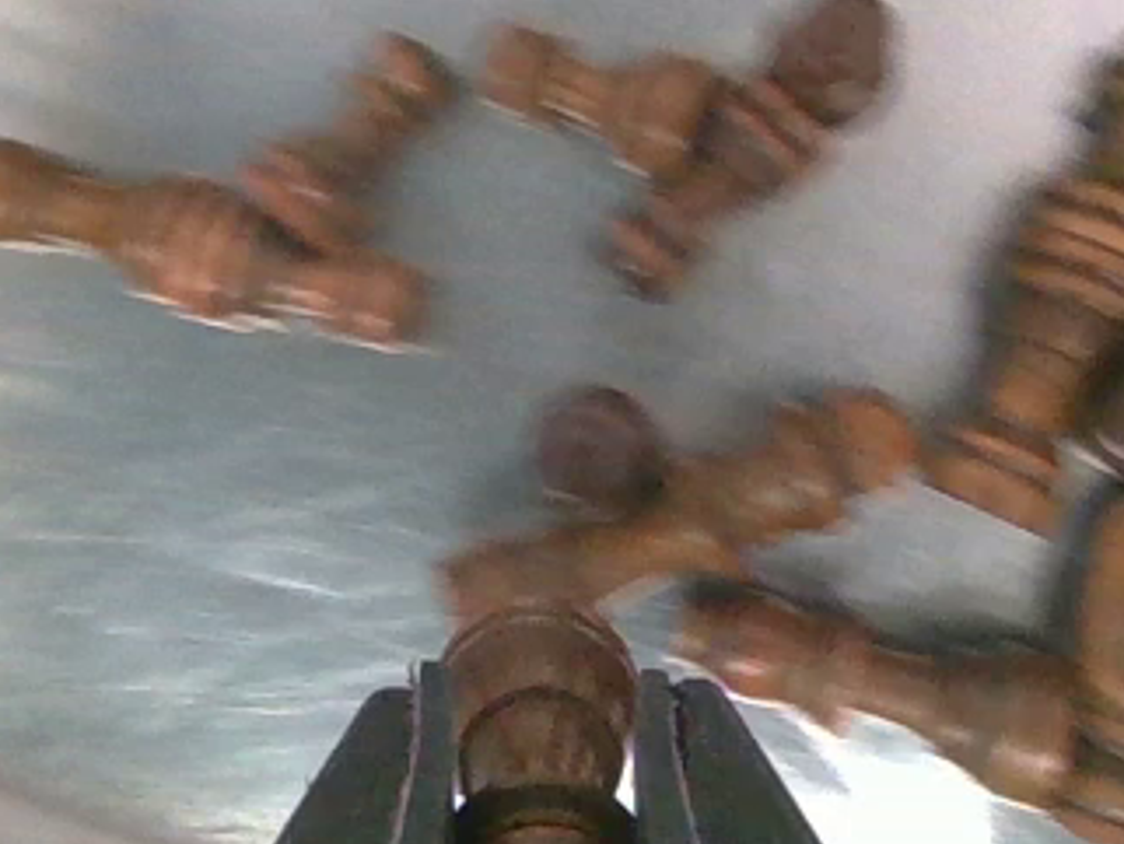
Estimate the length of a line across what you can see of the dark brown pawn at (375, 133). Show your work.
Real span ≈ 2.7 cm
Opposite edges: (281, 228), (444, 65)
Span in the image = √((444 − 281)² + (228 − 65)²) = 231 px
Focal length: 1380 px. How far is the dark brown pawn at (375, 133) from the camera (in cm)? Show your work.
Distance = focal length × real span / span in the image = 1380 × 2.7 / 231 = 16.1 cm
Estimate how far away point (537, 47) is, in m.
0.160
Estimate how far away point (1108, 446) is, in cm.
14.5
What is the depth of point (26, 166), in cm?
16.6
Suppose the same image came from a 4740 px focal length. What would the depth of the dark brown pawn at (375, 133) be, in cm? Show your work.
Distance = focal length × real span / span in the image = 4740 × 2.7 / 231 = 55.4 cm
